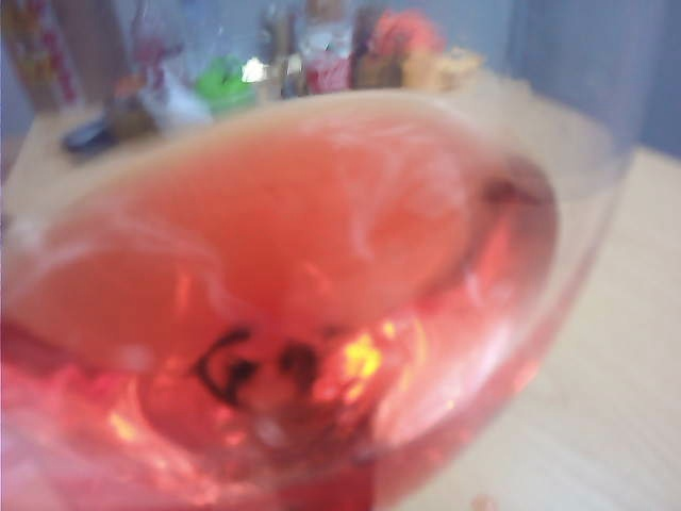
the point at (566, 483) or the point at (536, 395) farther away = the point at (536, 395)
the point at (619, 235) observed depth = 488 millimetres
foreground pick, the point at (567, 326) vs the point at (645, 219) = the point at (567, 326)
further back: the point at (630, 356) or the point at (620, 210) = the point at (620, 210)
